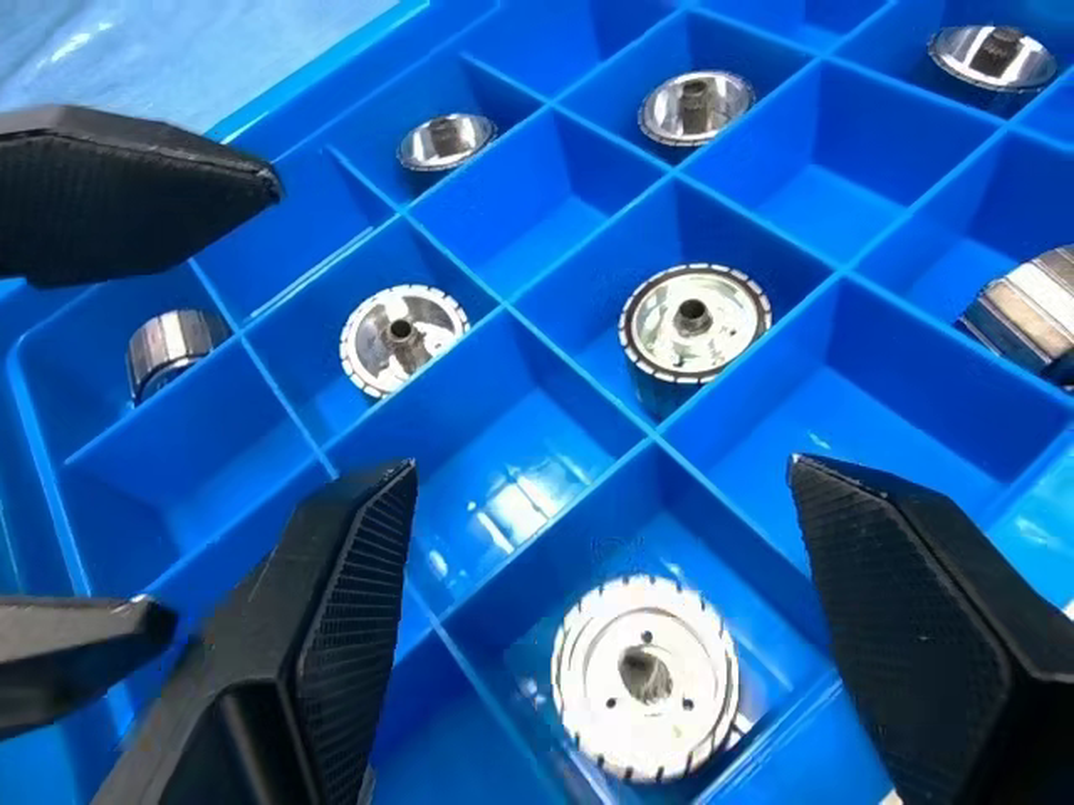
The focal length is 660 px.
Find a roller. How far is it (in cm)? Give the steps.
Position in the image: (646, 680)
Opposite edges: (553, 686), (738, 673)
Apparent size = √((738 - 553)² + (686 - 673)²) = 185 px
True size ≈ 4.2 cm
Distance = focal length × true size / apparent size = 660 × 4.2 / 185 = 15.0 cm
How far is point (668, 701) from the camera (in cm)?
14.8
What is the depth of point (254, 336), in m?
0.204
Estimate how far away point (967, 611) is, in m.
0.063
